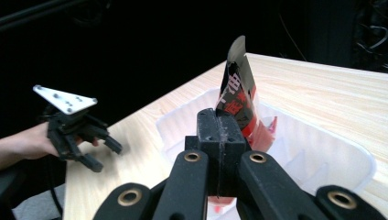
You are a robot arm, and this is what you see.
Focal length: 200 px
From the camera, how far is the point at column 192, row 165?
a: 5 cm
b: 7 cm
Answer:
b
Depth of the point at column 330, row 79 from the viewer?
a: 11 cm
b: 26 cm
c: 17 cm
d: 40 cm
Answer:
d
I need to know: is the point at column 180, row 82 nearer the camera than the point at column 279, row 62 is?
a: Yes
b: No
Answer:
b
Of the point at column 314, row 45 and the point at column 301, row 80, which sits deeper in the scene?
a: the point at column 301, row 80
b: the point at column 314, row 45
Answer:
b
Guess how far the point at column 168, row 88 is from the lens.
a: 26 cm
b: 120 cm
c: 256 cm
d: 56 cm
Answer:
b
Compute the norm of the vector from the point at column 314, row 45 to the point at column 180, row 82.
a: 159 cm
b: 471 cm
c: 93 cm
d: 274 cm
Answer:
c
